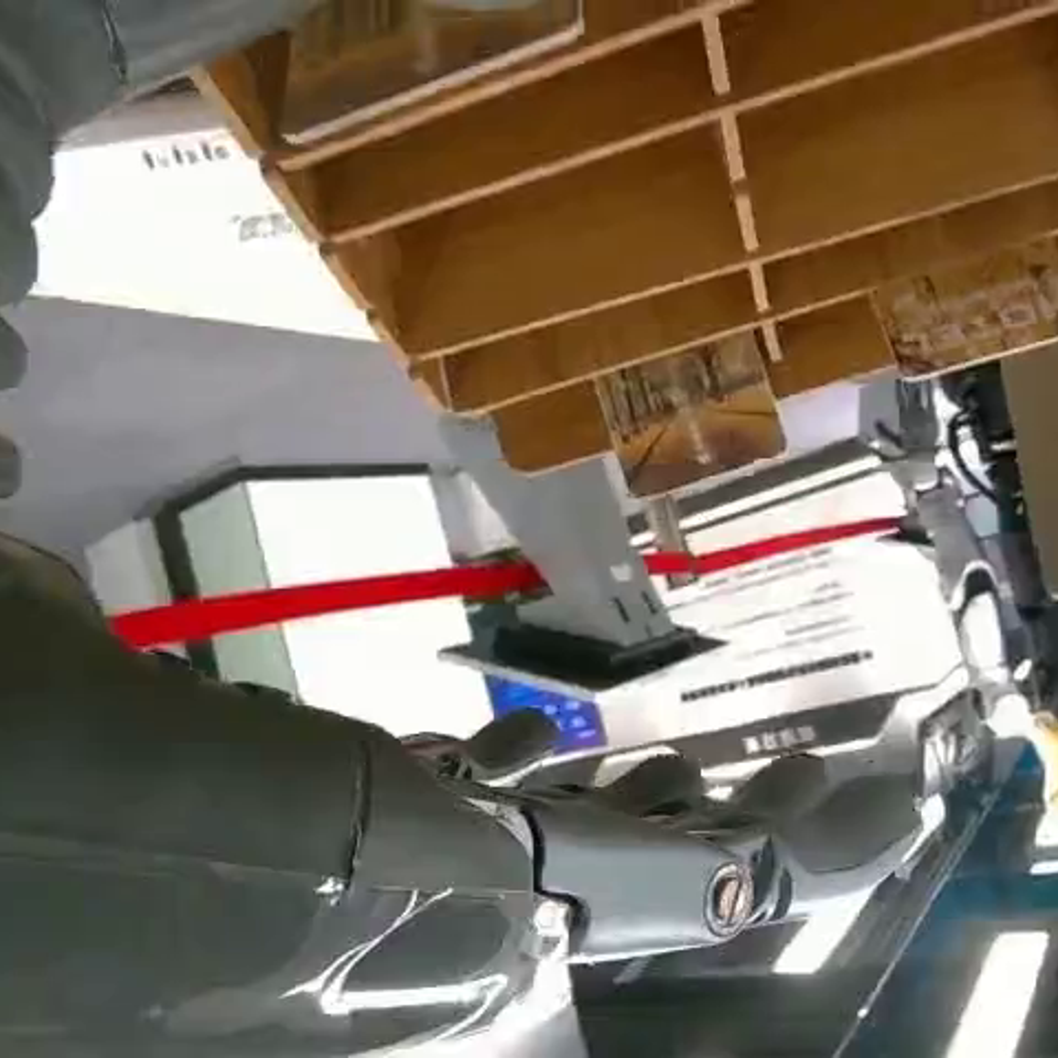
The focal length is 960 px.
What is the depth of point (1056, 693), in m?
2.040
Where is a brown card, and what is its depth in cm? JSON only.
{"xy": [688, 406], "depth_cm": 31.5}
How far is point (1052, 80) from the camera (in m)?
0.263
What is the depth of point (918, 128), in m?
0.266
